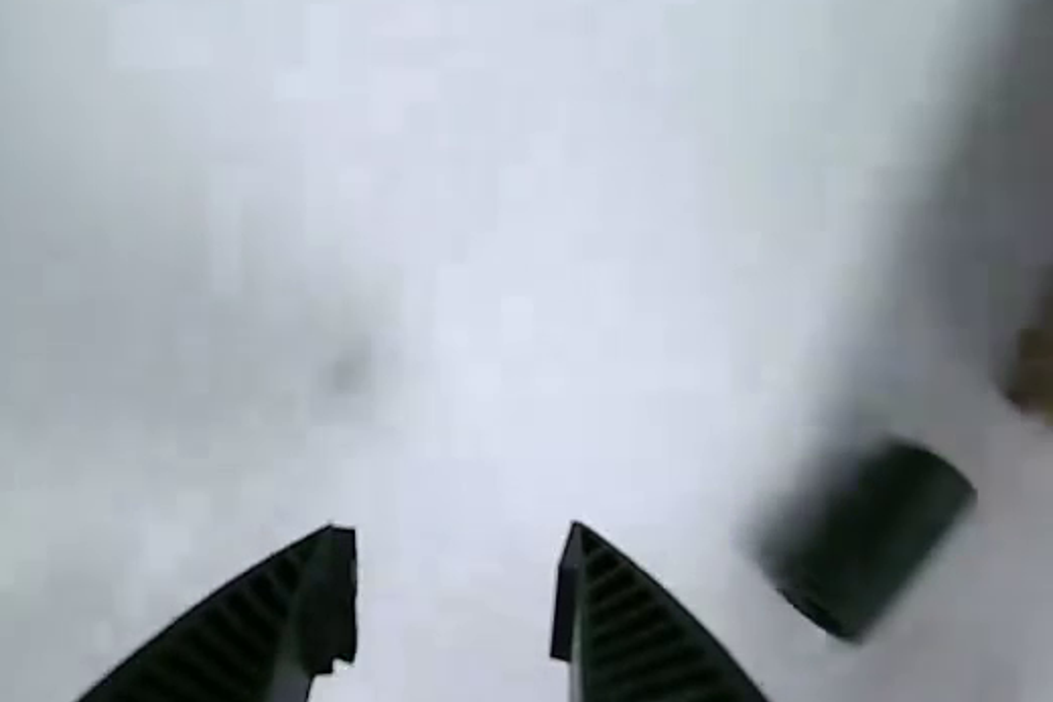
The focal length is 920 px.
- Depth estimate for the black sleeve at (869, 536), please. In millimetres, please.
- 175 millimetres
